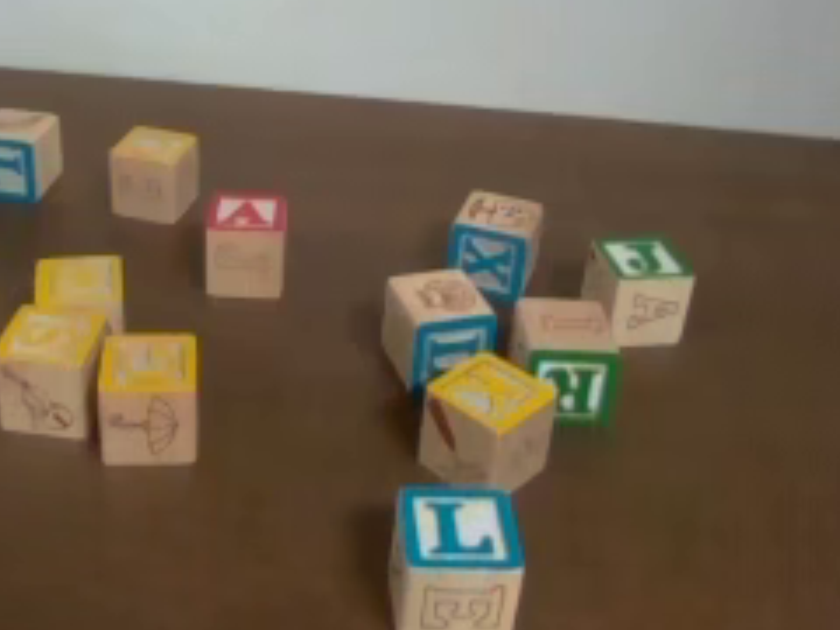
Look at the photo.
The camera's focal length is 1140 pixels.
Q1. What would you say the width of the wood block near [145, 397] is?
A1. 0.030 meters

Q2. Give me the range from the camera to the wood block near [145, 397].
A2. 0.354 meters

